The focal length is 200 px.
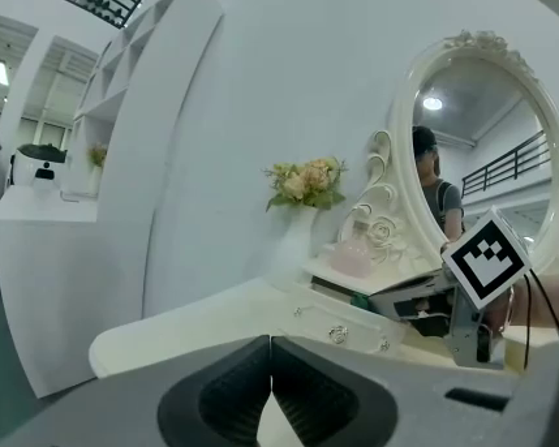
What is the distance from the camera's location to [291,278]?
0.41 m

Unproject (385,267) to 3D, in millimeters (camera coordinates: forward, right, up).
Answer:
(400, 233, -94)

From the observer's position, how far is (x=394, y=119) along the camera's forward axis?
1.326ft

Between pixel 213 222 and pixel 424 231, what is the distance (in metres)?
0.59

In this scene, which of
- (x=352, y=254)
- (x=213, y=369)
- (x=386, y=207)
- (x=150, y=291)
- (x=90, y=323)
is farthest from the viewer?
(x=150, y=291)

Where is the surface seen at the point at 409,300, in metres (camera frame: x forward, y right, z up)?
(0.194, 0.151, -0.085)

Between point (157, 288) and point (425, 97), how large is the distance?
3.789 ft

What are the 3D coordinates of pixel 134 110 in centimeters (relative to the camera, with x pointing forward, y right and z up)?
(56.7, -51.6, 42.9)

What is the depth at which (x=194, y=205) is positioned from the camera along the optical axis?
673mm

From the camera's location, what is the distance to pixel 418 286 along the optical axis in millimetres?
206

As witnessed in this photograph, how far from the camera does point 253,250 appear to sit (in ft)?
1.88

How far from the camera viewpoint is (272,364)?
9.0 centimetres

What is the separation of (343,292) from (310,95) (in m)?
0.54

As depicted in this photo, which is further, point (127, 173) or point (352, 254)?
point (127, 173)

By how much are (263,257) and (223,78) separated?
27.57 inches

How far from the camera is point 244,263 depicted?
0.58 metres

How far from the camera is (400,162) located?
393 mm

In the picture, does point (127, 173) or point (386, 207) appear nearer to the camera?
point (386, 207)

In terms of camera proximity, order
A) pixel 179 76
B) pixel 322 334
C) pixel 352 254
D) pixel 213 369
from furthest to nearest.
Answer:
pixel 179 76
pixel 352 254
pixel 322 334
pixel 213 369

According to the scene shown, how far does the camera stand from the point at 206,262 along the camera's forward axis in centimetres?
63.8

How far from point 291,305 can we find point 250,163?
0.46 meters

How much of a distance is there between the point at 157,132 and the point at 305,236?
27.90 inches

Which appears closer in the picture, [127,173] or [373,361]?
[373,361]
